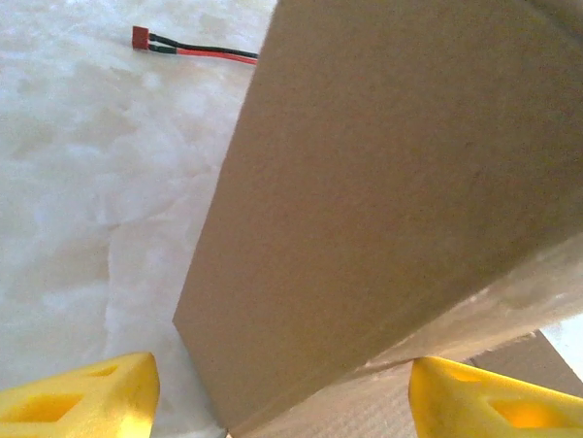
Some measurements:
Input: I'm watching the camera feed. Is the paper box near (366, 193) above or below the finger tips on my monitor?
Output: above
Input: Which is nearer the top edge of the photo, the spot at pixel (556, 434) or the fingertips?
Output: the fingertips
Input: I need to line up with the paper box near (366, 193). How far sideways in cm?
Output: 1.3 cm right
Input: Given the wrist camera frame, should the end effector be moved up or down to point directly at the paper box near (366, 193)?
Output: up
